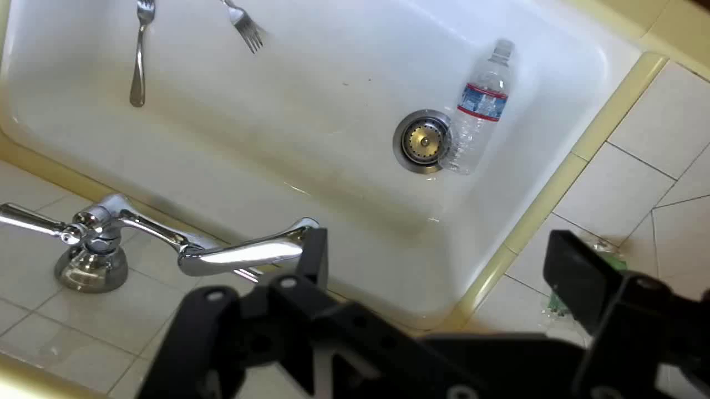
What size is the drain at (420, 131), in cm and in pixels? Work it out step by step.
Real size ≈ 11.0 cm
Endpoints: (413, 171), (425, 109)
Size in the image = √((425 − 413)² + (171 − 109)²) = 63 px
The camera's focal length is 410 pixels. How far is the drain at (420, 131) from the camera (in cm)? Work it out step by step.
Distance = focal length × real size / size in the image = 410 × 11.0 / 63 = 71.6 cm
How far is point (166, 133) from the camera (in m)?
0.72
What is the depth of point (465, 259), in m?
0.64
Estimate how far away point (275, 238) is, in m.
0.37
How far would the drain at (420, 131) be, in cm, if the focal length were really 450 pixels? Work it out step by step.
Distance = focal length × real size / size in the image = 450 × 11.0 / 63 = 78.6 cm
